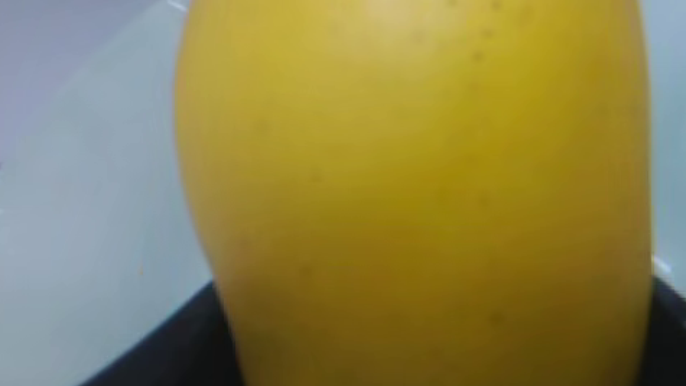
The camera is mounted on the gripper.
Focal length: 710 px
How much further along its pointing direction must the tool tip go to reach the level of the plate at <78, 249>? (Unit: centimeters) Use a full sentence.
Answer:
Moving straight along its axis, the tool tip reaches the level of the plate at <78, 249> after 4.6 centimeters.
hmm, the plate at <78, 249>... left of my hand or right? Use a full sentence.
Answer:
To bring the tool in line with the plate at <78, 249>, nudge it left.
